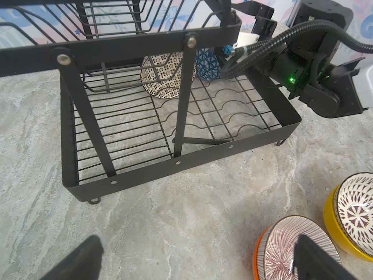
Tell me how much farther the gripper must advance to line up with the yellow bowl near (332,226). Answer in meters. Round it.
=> About 0.15 m, forward only.
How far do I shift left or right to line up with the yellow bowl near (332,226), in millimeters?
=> 208 mm right, more or less.
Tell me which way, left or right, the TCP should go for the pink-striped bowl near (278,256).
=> Hmm, right.
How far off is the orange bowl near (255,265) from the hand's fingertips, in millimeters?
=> My estimate: 202 mm.
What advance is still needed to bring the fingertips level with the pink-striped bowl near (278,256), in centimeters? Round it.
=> Around 11 cm to go.
